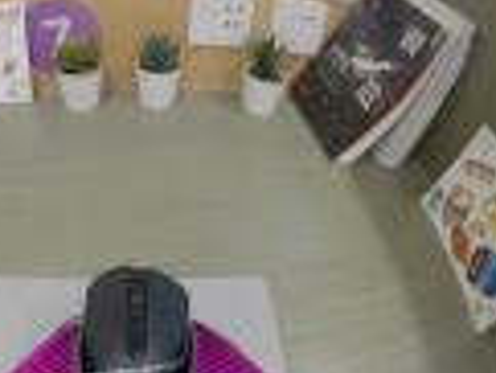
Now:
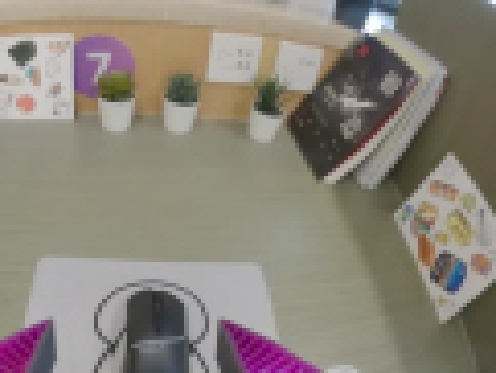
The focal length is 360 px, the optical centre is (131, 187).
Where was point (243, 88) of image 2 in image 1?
[234, 51]
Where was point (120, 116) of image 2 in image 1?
[86, 92]
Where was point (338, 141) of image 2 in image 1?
[353, 111]
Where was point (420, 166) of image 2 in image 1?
[449, 141]
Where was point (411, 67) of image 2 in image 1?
[437, 21]
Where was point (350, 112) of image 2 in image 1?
[366, 76]
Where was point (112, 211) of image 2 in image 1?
[71, 211]
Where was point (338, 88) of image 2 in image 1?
[348, 48]
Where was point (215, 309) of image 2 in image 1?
hidden
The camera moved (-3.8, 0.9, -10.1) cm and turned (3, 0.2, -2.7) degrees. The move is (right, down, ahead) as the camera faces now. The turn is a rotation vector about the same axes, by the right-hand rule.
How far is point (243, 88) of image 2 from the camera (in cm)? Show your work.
Match in image 1: (234, 51)
Lens distortion: too large to triangulate
Depth by eye ≈ 58.0 cm
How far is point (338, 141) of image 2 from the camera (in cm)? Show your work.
Match in image 1: (353, 111)
Lens distortion: too large to triangulate
Depth by eye ≈ 49.2 cm
